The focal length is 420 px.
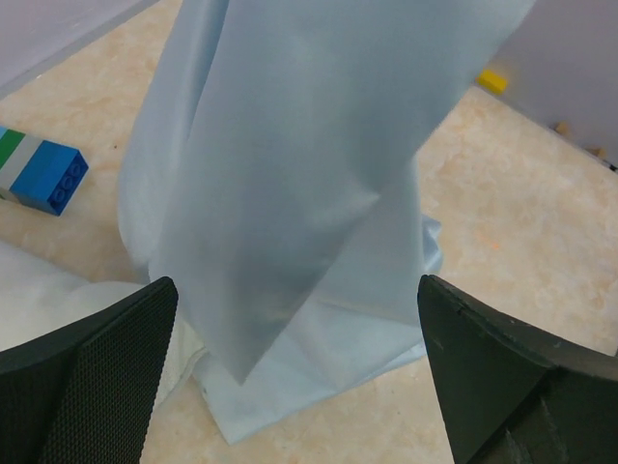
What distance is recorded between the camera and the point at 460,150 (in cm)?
53.0

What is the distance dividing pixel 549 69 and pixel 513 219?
0.24m

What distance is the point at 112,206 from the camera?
16.88 inches

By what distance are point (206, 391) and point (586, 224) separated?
1.551 ft

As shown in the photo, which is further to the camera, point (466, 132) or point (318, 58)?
point (466, 132)

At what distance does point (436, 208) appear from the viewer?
48.8 centimetres

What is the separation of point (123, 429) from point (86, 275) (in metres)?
0.34

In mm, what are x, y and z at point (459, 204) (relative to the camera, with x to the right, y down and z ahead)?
(176, -32, 494)

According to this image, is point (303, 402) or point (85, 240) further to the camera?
point (85, 240)

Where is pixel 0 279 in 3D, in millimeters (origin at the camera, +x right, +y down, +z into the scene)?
(-179, 28, 234)

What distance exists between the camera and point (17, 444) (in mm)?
64

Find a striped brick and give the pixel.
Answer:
(0, 162)

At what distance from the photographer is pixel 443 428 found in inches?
15.15

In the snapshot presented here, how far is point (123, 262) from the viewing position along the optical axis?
0.41 meters

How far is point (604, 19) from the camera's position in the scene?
0.51 meters

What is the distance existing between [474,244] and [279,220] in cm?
37.9

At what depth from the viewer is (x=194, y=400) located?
363 millimetres

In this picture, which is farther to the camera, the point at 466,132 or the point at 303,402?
the point at 466,132
